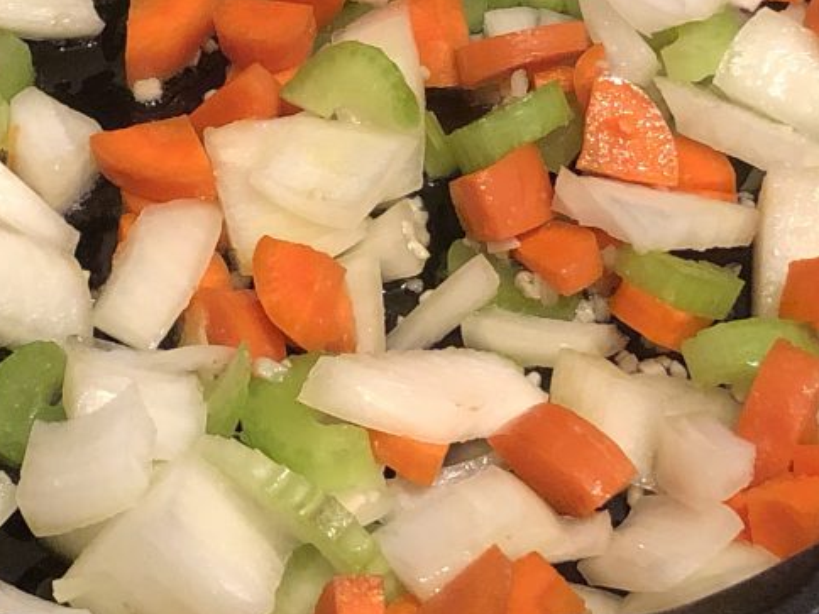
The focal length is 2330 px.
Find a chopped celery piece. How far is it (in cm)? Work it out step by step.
Location: (296, 504)
Endpoints: (205, 438), (388, 570)
Size in the image = sqrt((388 - 205)^2 + (570 - 438)^2) = 226 px
Physical size ≈ 3.0 cm
Depth = focal length * physical size / size in the image = 2330 * 3.0 / 226 = 30.9 cm
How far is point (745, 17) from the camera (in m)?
0.371
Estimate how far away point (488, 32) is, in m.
0.369
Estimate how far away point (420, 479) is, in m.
0.323
